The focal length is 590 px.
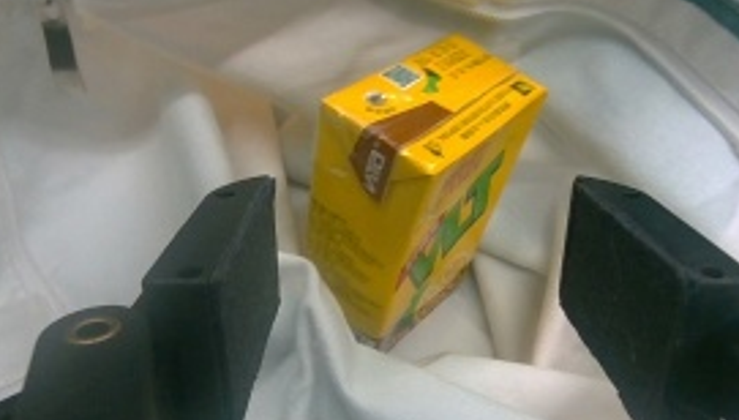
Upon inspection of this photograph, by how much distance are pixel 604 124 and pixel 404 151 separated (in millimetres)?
112

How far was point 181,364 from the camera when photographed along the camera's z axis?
0.259ft

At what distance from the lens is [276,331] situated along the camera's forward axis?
0.178m

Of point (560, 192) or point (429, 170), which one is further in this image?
point (560, 192)

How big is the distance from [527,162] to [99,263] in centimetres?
17.6

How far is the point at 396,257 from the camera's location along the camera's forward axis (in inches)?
7.16

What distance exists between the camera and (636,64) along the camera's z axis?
0.223m

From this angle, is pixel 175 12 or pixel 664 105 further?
pixel 664 105

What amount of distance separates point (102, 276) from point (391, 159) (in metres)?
0.112

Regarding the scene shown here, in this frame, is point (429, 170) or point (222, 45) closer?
point (429, 170)

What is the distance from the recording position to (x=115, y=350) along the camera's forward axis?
0.226 feet

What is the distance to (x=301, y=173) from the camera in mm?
264

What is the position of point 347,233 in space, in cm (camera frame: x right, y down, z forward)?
(-0.7, 0.8, 19.1)

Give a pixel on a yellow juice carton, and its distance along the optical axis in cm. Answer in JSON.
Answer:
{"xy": [421, 181], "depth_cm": 15.8}

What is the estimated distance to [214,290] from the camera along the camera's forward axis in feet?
0.251

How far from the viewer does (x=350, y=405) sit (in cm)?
16.0

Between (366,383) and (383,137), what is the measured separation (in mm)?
68

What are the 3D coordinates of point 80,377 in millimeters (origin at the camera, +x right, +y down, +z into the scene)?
(-32, 19, 65)
